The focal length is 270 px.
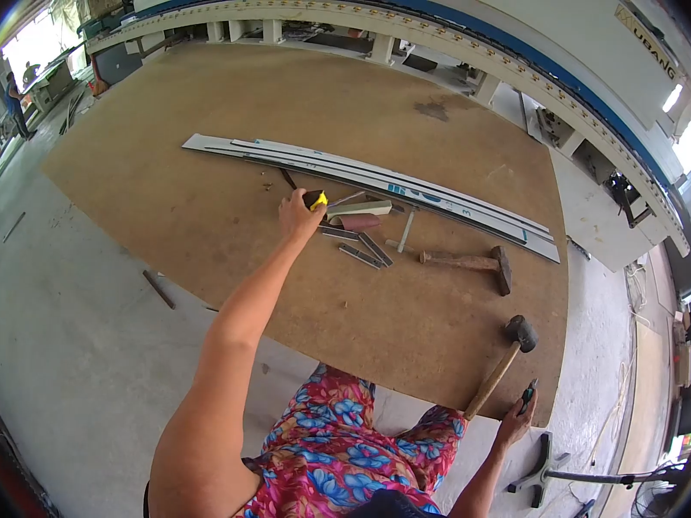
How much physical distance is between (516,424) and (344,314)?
0.44 meters

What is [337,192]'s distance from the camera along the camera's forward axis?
1.987 feet

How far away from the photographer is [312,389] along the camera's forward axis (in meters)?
0.47

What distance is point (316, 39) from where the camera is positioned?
3.342 ft

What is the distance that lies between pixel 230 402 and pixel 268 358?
0.77m

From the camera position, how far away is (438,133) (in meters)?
0.78

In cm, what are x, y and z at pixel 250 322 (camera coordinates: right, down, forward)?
(-13.6, 9.0, 36.0)

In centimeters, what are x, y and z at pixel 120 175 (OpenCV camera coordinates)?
(-68.0, -25.6, 56.3)

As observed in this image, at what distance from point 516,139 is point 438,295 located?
0.83 meters

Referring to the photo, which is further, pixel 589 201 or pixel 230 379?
pixel 589 201

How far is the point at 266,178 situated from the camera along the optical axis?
1.997 feet

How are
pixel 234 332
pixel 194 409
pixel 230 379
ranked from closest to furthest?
pixel 194 409 < pixel 230 379 < pixel 234 332

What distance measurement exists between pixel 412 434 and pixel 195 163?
0.86 m

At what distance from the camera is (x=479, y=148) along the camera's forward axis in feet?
2.57

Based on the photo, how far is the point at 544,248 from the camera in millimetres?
619

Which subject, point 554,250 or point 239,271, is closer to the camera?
point 239,271

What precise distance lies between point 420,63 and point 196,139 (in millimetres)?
1076

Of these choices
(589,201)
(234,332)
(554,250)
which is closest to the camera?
(234,332)

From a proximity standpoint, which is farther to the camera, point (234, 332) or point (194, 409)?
point (234, 332)

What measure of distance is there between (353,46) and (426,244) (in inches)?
43.54

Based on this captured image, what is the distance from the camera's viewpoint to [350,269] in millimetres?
553

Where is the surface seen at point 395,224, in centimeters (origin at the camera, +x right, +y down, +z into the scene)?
(11.4, -7.9, 59.9)

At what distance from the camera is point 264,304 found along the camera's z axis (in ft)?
1.28
